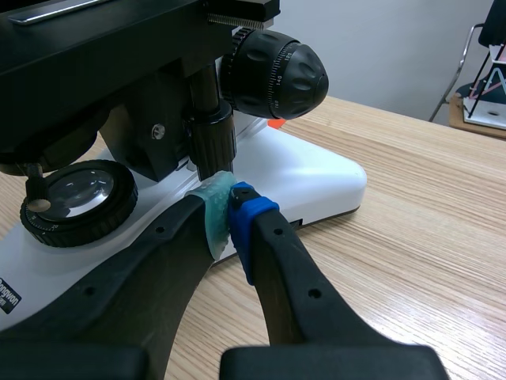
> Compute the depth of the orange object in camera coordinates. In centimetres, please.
Depth: 38.7cm.
